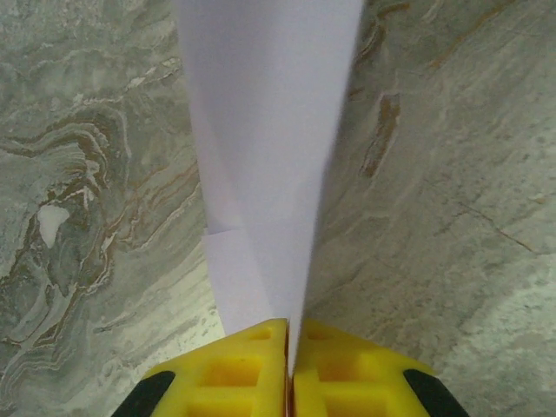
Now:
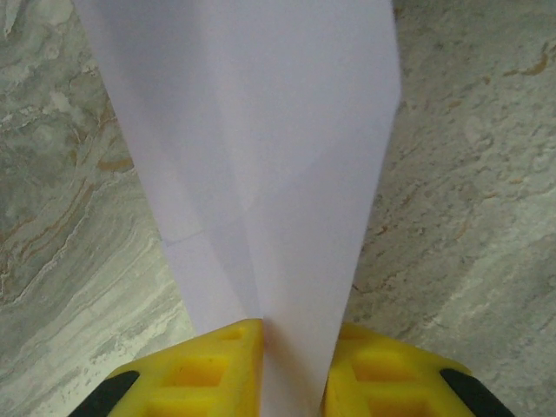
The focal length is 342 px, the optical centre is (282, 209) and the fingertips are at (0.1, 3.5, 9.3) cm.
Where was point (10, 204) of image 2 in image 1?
[146, 152]
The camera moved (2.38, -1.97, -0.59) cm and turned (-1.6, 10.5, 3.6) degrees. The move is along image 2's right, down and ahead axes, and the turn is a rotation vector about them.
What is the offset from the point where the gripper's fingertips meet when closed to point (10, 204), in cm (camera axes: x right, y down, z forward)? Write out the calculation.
Match in image 1: (146, 152)
Lens distortion: small
With the camera's turn undone = (146, 152) rotated by (1.6, -10.5, -3.6) degrees = (62, 148)
Shift in y = 148 - 204 = -56 px
Pixels from centre = 148 - 209 = -61 px
Depth = (focal length · move down - pixels from centre · move ahead) / shift = (342 · (-1.97) - (-61) · (-0.59)) / (-56) = (-673.74 - 35.99) / (-56) = -709.73 / (-56) = 12.7 cm
Right of the camera = (x - centre x) · depth / focal length = (10 - 282) · 12.7 / 342 = -10.1 cm
Down from the camera = (y - centre y) · depth / focal length = (204 - 209) · 12.7 / 342 = -0.2 cm
Offset = (right, down, depth) - fingertips = (-10.1, -0.2, 12.7) - (0.1, 3.5, 9.3) = (-10.2, -3.7, 3.4) cm
Would the fingertips close on that exact spot? no
